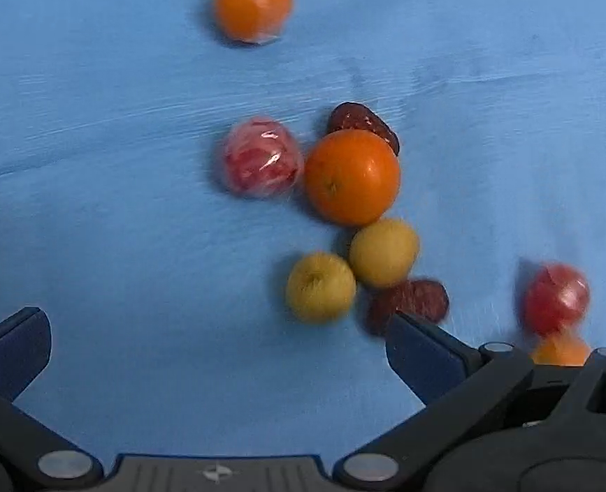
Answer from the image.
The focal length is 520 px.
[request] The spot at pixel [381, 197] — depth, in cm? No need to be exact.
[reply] Roughly 20 cm.
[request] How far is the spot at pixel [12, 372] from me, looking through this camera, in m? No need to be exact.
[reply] 0.11 m, roughly.
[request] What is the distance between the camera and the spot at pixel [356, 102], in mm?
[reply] Its depth is about 213 mm.
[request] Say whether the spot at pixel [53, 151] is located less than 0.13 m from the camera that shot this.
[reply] no
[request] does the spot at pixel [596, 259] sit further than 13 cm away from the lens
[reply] yes
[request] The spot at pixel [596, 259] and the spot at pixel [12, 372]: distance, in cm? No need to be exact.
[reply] About 25 cm apart.
